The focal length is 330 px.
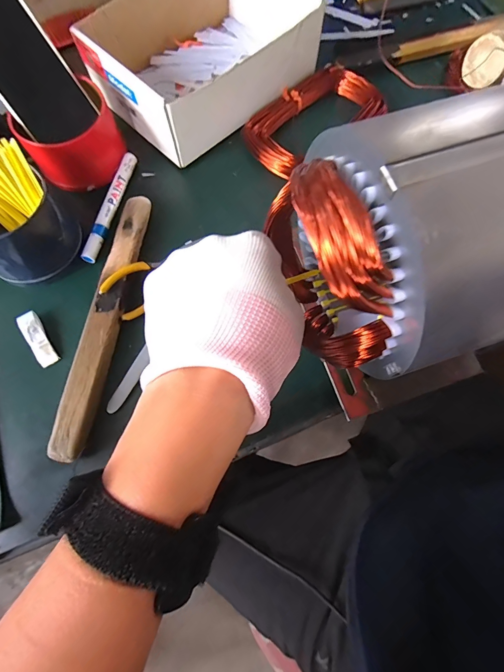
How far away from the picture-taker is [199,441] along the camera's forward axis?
135 mm

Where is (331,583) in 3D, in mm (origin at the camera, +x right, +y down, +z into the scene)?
(90, 280, 377)

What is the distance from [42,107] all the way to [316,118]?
13.22 inches

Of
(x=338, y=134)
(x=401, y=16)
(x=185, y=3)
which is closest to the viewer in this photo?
(x=338, y=134)

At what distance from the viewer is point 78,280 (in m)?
0.37

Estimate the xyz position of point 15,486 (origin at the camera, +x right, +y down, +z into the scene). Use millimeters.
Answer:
(-210, 134, 297)

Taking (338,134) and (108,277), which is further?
(108,277)

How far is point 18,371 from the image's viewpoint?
0.33m

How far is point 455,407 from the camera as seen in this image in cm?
45.1

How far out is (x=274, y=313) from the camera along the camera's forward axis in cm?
16.9

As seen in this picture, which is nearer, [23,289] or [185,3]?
[23,289]

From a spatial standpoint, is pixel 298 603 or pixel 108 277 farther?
pixel 298 603

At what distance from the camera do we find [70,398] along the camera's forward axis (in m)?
0.30

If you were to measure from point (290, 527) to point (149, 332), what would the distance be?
1.114ft

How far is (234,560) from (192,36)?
697mm

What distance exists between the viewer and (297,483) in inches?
17.60

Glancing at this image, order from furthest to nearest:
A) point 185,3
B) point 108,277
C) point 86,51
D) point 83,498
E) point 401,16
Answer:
point 401,16, point 185,3, point 86,51, point 108,277, point 83,498

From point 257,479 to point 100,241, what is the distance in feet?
1.15

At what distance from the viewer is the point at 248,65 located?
14.66 inches

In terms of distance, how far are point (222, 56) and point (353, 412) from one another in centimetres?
48.9

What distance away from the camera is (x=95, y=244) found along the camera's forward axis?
0.37 meters

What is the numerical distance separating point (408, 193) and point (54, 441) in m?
0.32

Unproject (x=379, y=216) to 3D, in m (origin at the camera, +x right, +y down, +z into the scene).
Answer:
(0.062, -0.058, 0.161)
